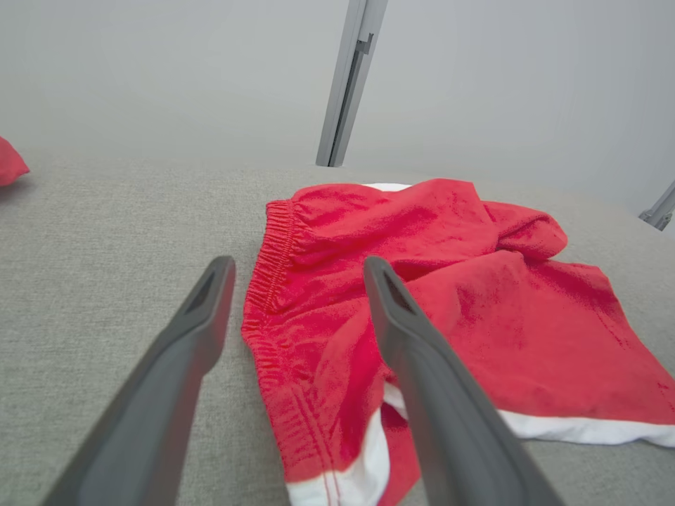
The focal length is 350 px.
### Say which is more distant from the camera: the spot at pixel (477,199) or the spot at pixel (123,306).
The spot at pixel (477,199)

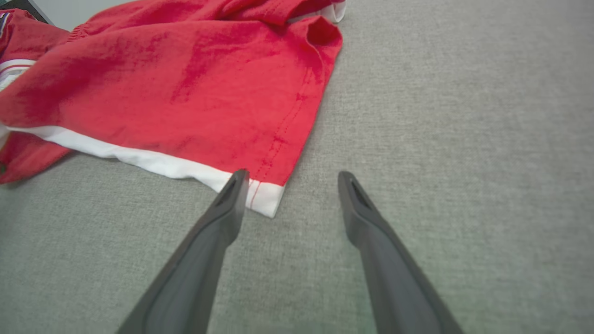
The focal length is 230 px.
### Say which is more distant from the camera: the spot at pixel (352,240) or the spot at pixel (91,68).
The spot at pixel (91,68)

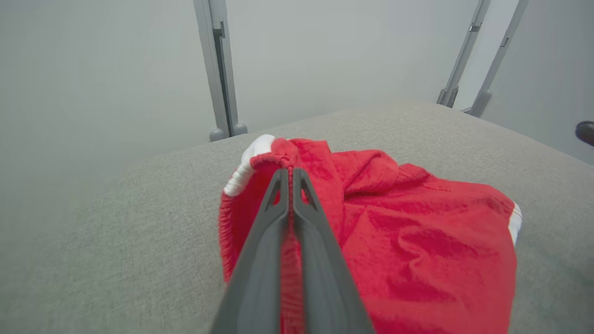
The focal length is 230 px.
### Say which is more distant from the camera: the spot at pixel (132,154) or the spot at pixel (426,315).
The spot at pixel (132,154)

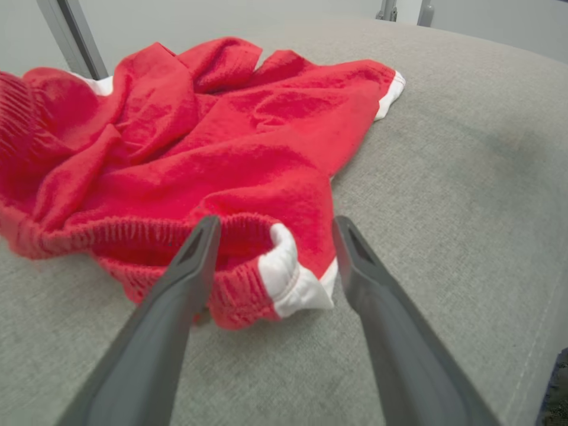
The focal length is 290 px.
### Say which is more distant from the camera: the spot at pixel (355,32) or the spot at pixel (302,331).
The spot at pixel (355,32)

